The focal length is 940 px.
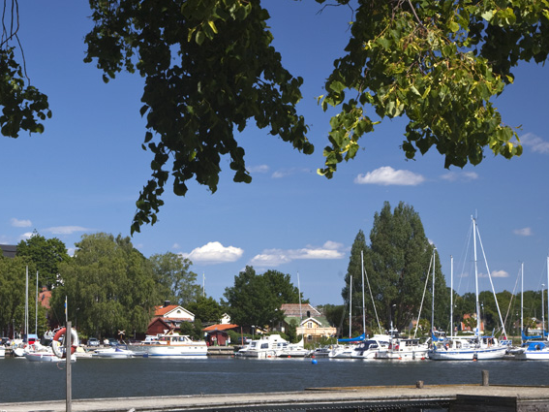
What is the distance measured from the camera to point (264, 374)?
7935cm

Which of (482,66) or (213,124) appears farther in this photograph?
(213,124)

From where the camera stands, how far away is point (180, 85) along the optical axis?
11.7m

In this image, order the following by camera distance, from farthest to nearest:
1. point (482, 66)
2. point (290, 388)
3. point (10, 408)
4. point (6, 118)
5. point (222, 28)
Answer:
1. point (290, 388)
2. point (10, 408)
3. point (6, 118)
4. point (222, 28)
5. point (482, 66)

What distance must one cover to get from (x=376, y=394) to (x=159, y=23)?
23.0m

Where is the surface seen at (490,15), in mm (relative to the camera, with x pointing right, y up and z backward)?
(1706, 1503, -7726)

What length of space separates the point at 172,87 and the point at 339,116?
4514 mm

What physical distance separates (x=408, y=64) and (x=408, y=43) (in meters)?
0.17

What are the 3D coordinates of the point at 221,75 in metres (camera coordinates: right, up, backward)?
(-0.61, 1.49, -10.81)

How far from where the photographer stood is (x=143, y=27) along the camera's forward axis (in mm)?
12046

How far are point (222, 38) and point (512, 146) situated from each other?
160 inches

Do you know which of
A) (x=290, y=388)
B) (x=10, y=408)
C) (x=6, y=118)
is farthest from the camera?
(x=290, y=388)

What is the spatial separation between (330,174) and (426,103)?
94 cm

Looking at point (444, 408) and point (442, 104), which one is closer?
point (442, 104)

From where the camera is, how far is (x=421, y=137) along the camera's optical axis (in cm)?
875

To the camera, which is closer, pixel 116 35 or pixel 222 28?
pixel 222 28

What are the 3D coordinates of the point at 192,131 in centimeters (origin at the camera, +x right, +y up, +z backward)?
(-94, 85, -1073)

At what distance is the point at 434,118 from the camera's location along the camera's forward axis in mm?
7750

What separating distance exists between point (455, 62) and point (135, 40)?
5921 mm

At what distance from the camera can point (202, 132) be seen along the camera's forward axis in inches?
448

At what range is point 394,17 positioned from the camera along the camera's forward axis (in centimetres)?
792

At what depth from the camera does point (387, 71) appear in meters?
7.69

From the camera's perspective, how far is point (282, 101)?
36.9 feet
